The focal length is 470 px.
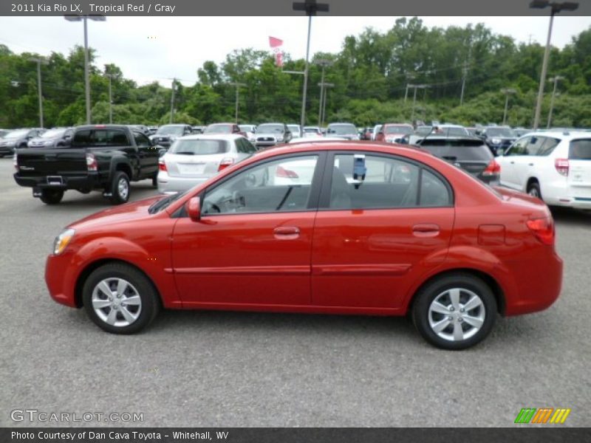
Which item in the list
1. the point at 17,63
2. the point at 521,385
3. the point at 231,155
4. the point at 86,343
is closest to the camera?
the point at 521,385

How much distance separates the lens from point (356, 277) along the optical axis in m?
3.64

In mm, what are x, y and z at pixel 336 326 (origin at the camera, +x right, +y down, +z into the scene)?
(365, 936, 4148)

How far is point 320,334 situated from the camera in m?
3.99

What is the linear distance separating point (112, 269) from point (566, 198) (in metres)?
7.67

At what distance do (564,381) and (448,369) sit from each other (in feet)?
2.56

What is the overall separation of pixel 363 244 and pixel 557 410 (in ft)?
5.41

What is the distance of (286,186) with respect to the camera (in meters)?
3.88

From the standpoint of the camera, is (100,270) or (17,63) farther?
(17,63)

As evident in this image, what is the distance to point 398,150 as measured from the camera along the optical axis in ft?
12.5

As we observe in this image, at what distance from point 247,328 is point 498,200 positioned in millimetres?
2344

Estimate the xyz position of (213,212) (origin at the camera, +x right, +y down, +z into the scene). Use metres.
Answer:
(-0.67, -0.08, 3.80)

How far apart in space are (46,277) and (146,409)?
70.5 inches

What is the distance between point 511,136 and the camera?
27.2m

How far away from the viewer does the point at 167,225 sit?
12.4 feet

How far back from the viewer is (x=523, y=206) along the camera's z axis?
3660 mm

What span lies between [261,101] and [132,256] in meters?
76.9

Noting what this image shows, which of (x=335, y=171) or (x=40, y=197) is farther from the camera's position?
(x=40, y=197)

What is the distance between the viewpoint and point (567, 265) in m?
6.02

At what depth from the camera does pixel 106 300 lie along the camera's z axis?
3.93m

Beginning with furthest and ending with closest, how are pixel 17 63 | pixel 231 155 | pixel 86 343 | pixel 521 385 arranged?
1. pixel 17 63
2. pixel 231 155
3. pixel 86 343
4. pixel 521 385

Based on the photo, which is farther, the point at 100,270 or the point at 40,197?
the point at 40,197

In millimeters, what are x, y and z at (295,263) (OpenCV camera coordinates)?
(3, 333, 3662)
